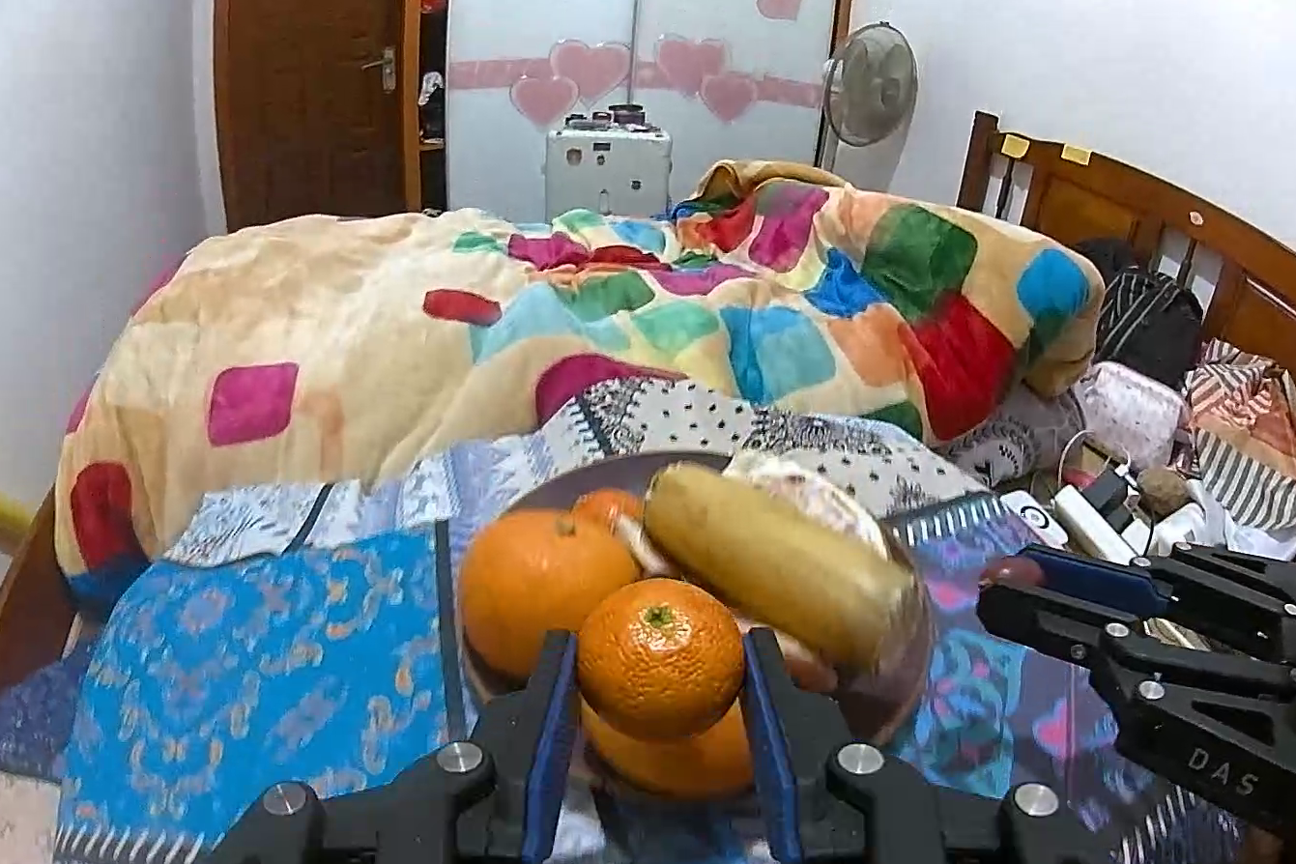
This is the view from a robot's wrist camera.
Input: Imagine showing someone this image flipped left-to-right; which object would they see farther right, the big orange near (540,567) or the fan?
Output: the big orange
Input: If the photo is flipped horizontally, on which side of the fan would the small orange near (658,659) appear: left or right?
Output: right
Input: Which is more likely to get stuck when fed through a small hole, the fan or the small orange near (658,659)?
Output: the fan
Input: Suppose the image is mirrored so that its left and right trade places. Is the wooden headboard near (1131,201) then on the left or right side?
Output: left
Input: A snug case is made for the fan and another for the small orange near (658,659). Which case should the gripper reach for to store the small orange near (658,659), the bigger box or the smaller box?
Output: the smaller box
